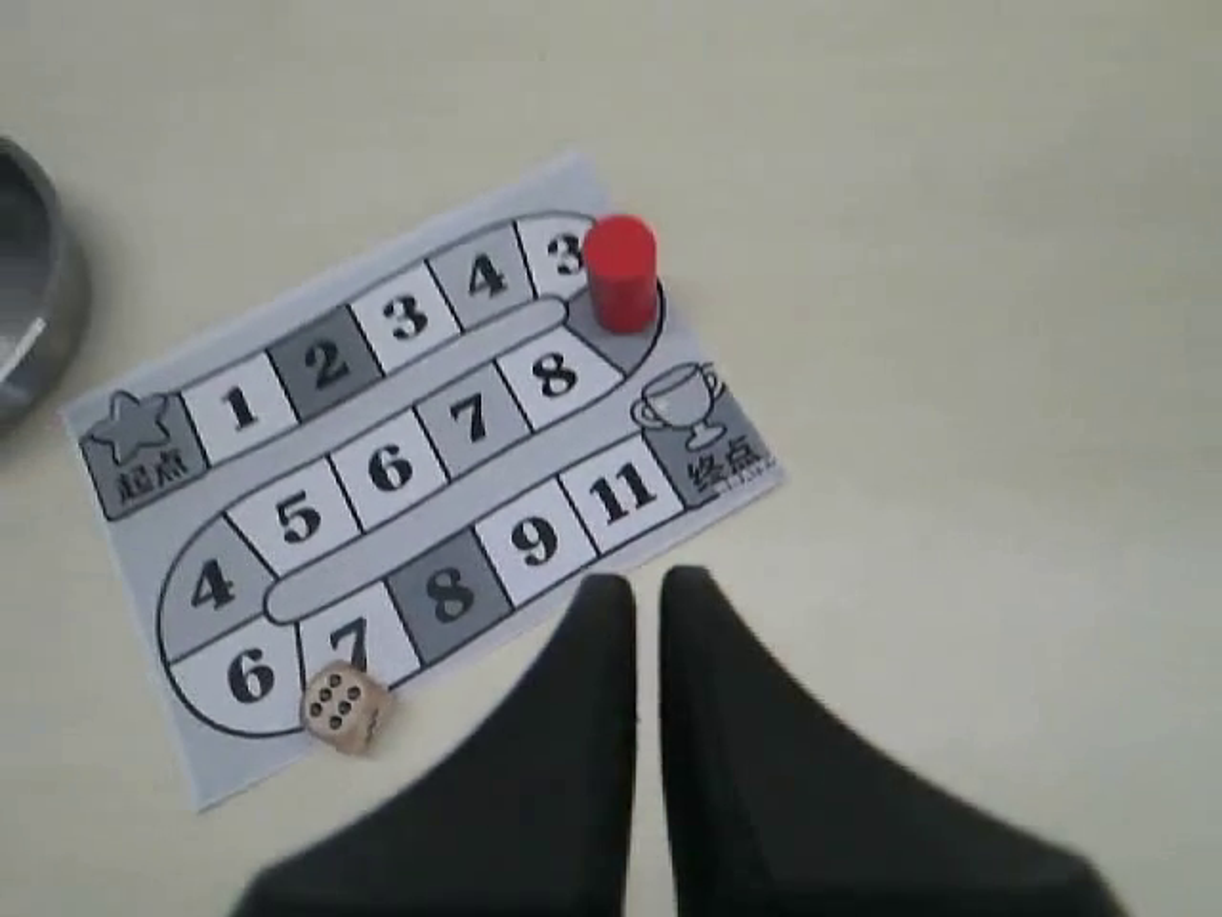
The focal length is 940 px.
Operator: The board at (375, 476) vs the plain red disc: which is smaller in real life?
Robot: plain red disc
Operator: Do you think the die is narrow enough for the gripper fingers if they open to 2.2in? Write 1 for yes and 0 for no.
Robot: 1
Operator: which direction does the plain red disc need to be dragged to reach the board at (375, 476), right or left?
Robot: left
